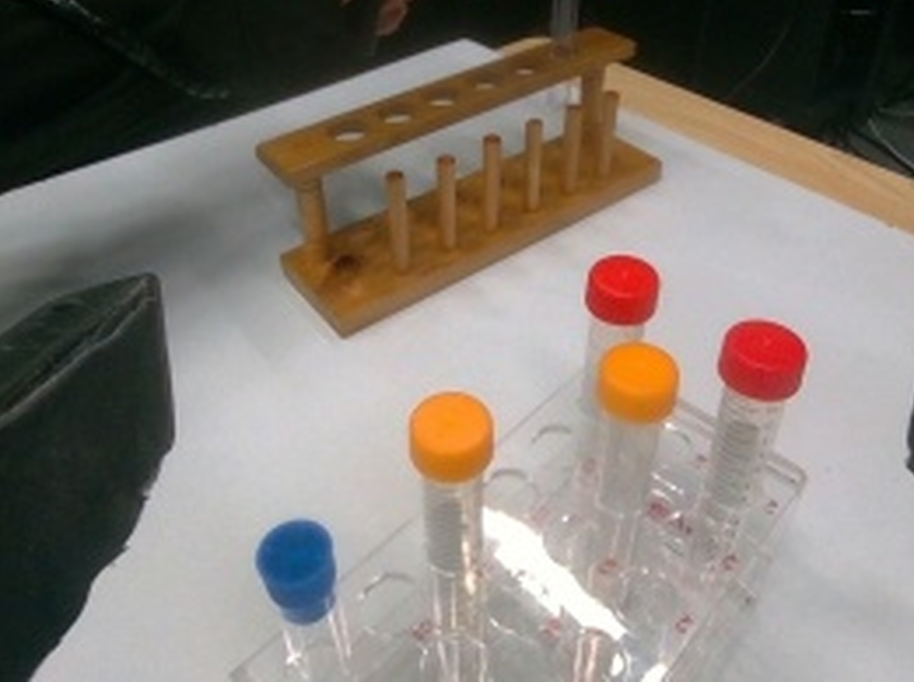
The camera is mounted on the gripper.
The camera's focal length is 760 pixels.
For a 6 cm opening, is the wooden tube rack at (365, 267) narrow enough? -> Nope.
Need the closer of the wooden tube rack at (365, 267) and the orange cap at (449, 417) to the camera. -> The orange cap.
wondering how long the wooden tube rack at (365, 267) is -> 19.1 cm.
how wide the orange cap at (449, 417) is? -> 2.0 cm.
